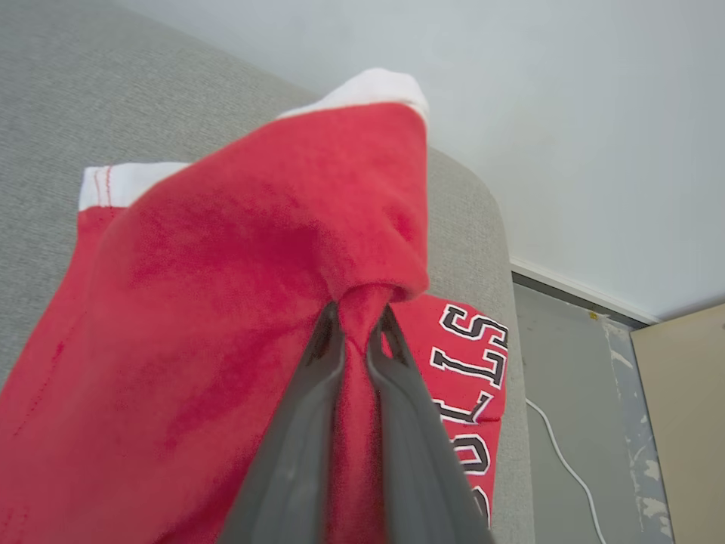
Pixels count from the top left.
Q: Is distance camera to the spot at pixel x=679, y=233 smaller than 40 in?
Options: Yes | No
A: Yes
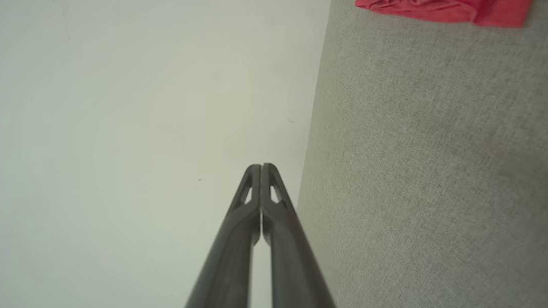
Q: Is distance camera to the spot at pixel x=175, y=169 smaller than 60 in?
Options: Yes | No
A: Yes
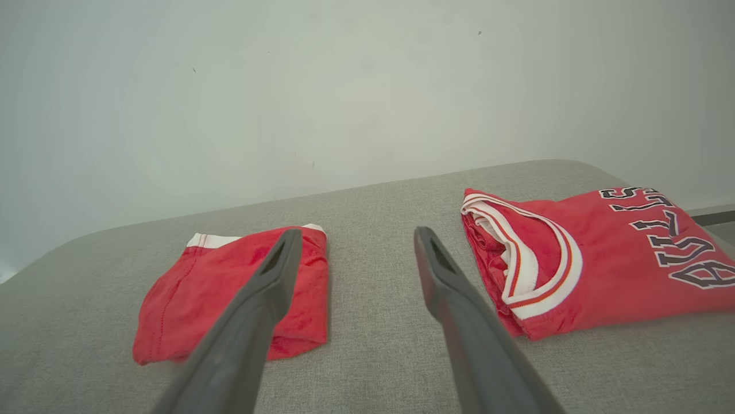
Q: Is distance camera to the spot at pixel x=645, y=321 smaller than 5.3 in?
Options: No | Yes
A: No
